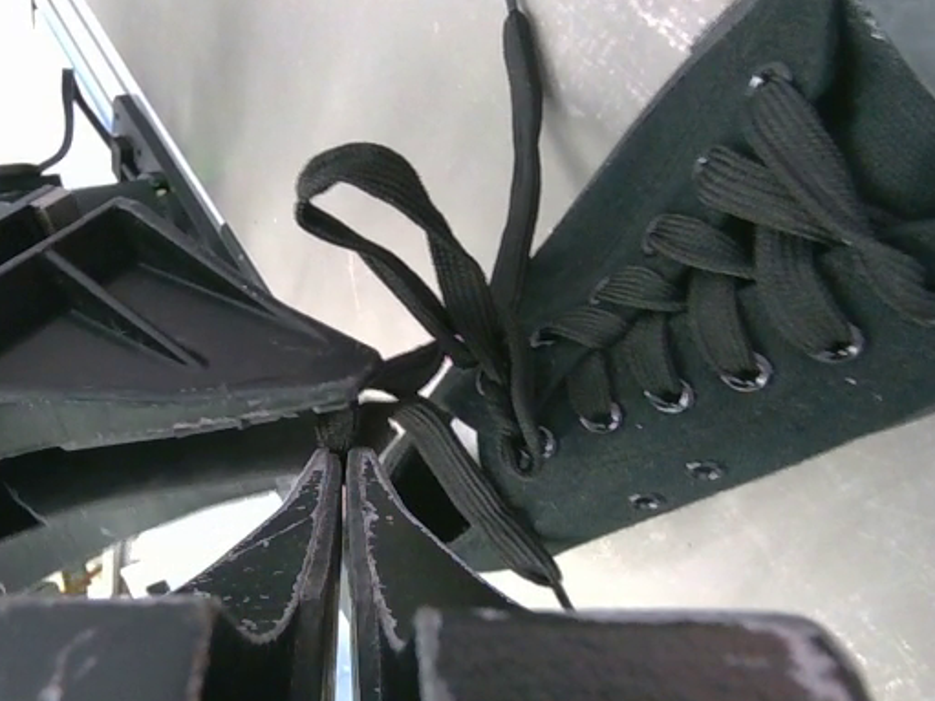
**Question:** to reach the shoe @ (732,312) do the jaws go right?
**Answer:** yes

